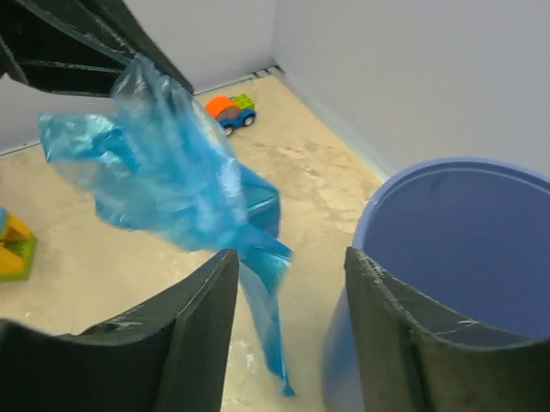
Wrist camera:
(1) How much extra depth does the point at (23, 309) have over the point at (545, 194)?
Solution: 17.1 cm
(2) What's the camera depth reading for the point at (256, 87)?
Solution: 80.4 cm
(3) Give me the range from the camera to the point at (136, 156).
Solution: 21.6 cm
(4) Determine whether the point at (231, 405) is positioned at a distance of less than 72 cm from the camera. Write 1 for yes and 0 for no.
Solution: 1
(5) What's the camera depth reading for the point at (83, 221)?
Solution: 57.7 cm
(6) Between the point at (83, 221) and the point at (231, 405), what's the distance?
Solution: 34.1 cm
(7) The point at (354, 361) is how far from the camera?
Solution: 29.5 cm
